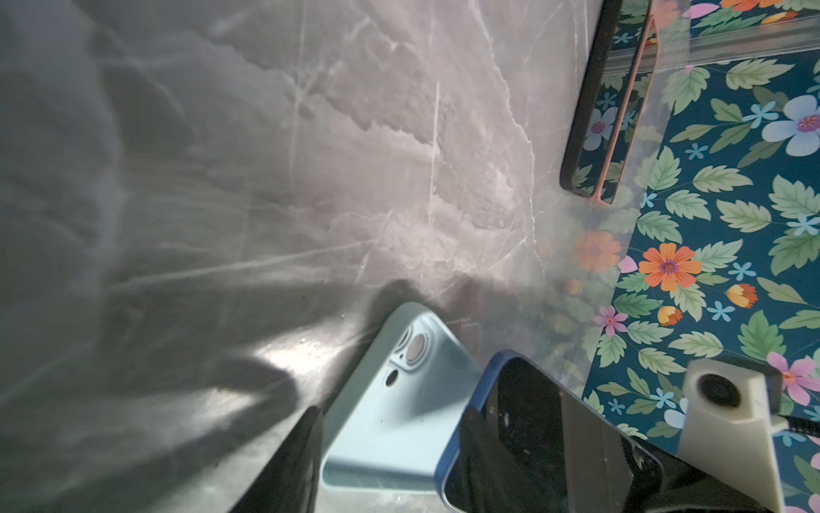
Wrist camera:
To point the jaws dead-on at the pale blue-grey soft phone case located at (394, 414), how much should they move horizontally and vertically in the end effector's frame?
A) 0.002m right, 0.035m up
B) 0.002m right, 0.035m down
B
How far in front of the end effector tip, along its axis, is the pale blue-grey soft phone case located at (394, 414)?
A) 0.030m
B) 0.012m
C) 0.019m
A
